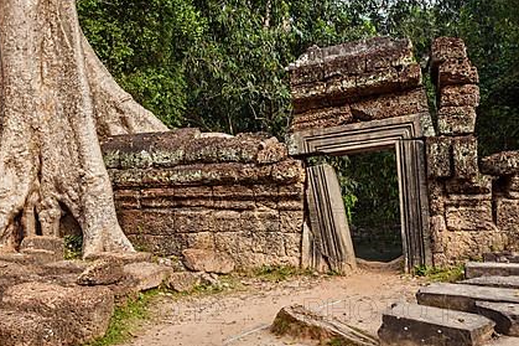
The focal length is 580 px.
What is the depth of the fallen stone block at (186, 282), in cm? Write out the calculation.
Edges: (167, 283), (200, 279)
Actual size ≈ 31.0 cm
Size in the image = √((200 − 167)² + (283 − 279)²) = 33 px
Distance = focal length × actual size ÷ size in the image = 580 × 31.0 ÷ 33 = 544.8 cm
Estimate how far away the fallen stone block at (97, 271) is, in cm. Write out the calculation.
Edges: (77, 278), (124, 276)
Actual size ≈ 38.1 cm
Size in the image = √((124 − 77)² + (278 − 276)²) = 47 px
Distance = focal length × actual size ÷ size in the image = 580 × 38.1 ÷ 47 = 470.2 cm
